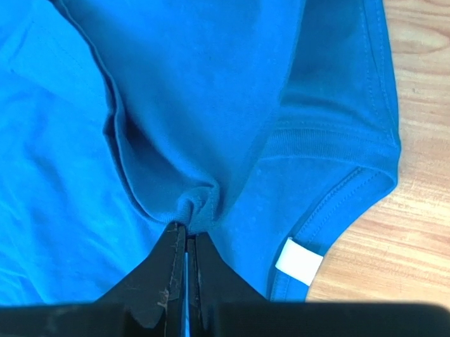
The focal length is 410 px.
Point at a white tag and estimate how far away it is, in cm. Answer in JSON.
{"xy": [300, 261], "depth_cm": 25.5}
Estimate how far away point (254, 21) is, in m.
0.192
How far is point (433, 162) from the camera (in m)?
0.217
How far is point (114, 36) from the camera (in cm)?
21.6
